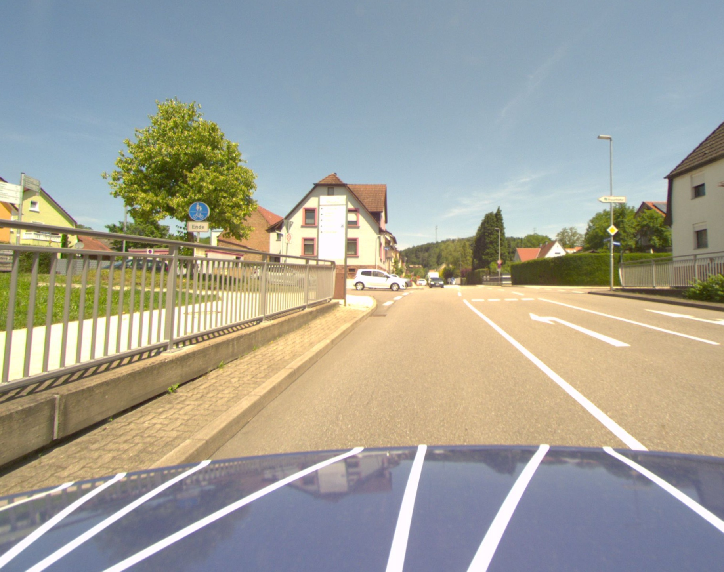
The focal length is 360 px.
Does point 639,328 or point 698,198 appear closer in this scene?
point 639,328

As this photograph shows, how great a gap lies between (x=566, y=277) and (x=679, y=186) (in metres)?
13.2

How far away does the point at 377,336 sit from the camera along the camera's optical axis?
884cm

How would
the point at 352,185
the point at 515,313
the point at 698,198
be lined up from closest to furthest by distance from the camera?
1. the point at 515,313
2. the point at 698,198
3. the point at 352,185

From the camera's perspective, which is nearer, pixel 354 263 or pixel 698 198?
pixel 698 198

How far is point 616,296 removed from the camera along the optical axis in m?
14.8

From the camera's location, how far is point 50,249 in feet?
10.8

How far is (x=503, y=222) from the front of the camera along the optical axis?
63.4 m

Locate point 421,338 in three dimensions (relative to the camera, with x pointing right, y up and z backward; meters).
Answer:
(1.40, -1.18, -8.13)

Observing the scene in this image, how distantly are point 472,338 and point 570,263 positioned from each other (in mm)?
27792

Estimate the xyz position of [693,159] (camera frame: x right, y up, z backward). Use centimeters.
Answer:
(1872, 713, -1716)

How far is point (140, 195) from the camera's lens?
15926 millimetres

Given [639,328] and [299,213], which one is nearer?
[639,328]

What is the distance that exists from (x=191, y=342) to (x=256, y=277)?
6.19 ft

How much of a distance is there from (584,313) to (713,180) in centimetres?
1406

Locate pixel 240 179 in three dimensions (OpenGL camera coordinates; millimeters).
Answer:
(-5505, 5044, -17953)

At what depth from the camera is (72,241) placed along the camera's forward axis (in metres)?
51.4

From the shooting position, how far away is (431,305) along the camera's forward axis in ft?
50.0

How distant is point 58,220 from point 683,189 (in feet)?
206

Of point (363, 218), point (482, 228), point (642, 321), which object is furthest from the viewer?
point (482, 228)

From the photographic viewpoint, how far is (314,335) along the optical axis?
8344 millimetres

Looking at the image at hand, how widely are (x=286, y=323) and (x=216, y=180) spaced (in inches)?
390

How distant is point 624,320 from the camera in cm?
893
